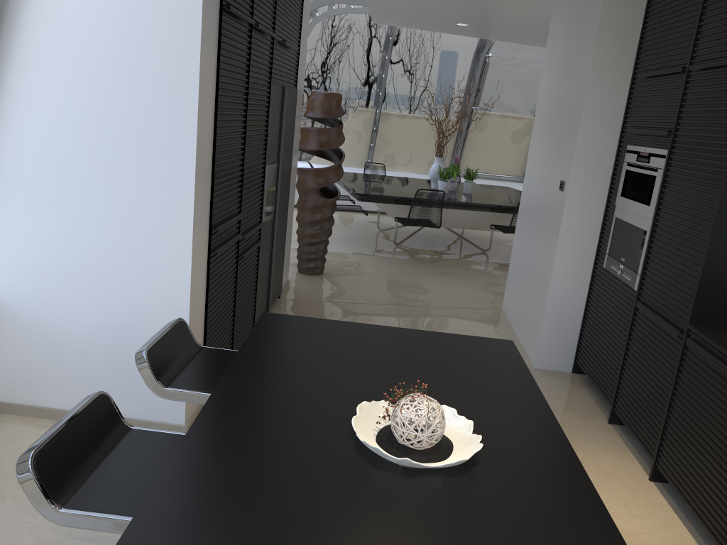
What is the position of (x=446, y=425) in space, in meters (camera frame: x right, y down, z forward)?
(0.23, 0.42, 1.72)

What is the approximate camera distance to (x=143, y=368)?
6.63 feet

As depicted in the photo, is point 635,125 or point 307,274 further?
point 307,274

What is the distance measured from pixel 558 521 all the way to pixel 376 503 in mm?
398

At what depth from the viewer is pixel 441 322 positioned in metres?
5.43

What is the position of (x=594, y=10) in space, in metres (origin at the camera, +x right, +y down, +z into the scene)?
(1.53, -1.73, 4.16)

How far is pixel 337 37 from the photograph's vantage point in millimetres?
9993

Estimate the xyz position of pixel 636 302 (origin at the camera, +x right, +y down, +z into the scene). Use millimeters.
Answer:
(1565, 173, 3610)

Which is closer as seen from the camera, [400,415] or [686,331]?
[400,415]

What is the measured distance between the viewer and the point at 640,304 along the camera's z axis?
140 inches

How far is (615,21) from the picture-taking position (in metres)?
4.03

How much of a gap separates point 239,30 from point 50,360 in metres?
1.94

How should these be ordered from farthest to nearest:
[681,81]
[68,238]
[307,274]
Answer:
1. [307,274]
2. [681,81]
3. [68,238]

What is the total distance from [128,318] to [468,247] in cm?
643

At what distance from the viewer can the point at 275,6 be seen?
158 inches

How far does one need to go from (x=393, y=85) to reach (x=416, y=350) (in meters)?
8.94

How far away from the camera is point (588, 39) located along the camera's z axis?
421 centimetres

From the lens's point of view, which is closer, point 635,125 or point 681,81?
point 681,81

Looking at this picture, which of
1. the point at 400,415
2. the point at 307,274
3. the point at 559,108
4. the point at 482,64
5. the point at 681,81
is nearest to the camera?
the point at 400,415

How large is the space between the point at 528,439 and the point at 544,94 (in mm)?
4272

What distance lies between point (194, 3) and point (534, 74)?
30.2 ft

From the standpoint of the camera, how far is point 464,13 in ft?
23.7

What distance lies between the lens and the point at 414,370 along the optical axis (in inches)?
82.9
